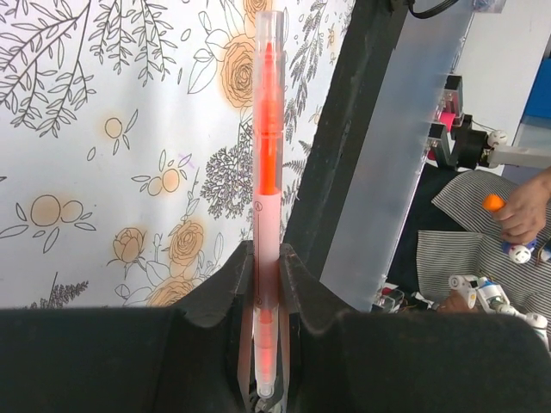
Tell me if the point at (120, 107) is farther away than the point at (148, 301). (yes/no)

No.

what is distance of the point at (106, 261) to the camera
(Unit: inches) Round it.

About 6 inches.

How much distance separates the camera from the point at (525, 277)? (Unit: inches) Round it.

About 34 inches.

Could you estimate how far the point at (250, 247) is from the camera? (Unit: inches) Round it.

About 5 inches.

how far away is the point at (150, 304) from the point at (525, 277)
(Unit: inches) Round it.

About 40 inches.

